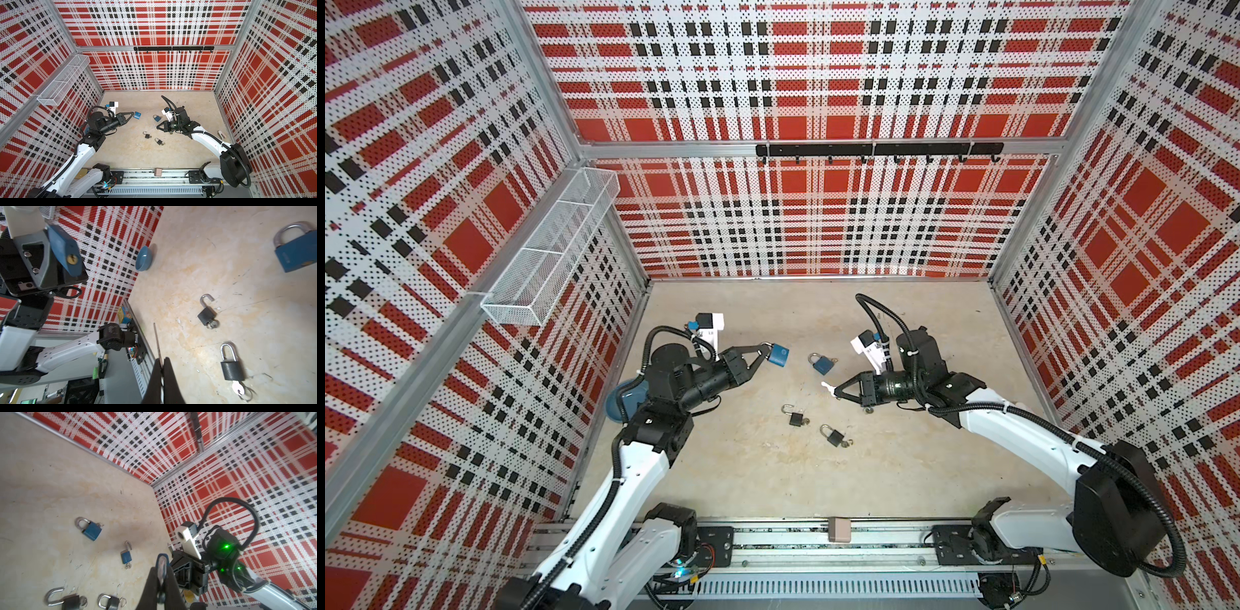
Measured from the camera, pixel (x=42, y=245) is 0.149 meters away.
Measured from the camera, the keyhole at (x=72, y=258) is 0.112 meters away.
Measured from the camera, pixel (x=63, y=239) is 0.103 meters away.
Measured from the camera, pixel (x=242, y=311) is 0.212 meters away.
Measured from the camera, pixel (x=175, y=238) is 0.425 meters away.
